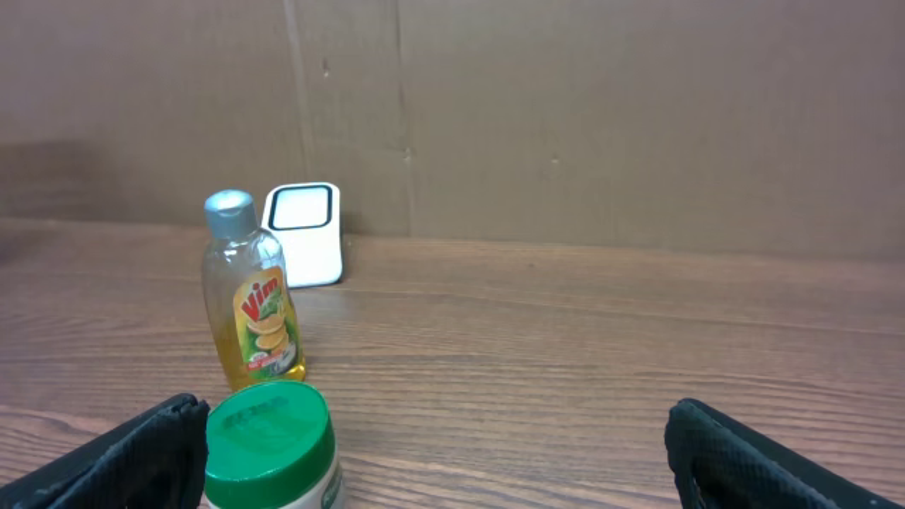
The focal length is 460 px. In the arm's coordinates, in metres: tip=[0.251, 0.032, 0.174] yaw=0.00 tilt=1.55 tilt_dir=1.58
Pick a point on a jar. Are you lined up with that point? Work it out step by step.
Jar: at (272, 471)
Where the gripper would land, going straight down: below the picture
Offset right in the picture ~ -0.083 m
Offset up in the picture ~ 0.072 m
Picture right, in the arm's axes = (cos(yaw), sin(yaw)) = (cos(0.00), sin(0.00)) = (1.000, 0.000)
Picture up, in the arm's axes = (-sin(yaw), cos(yaw)) = (0.000, 1.000)
Move = offset right * picture right + offset up * picture up = -0.083 * (1.000, 0.000) + 0.072 * (0.000, 1.000) = (-0.083, 0.072) m
Target = tip + move = (0.251, 0.032) + (-0.083, 0.072) = (0.168, 0.104) m
Length of the move = sqrt((-0.083)**2 + 0.072**2) = 0.110 m
Lined up (within 0.02 m)? 0.110 >= 0.02, so no
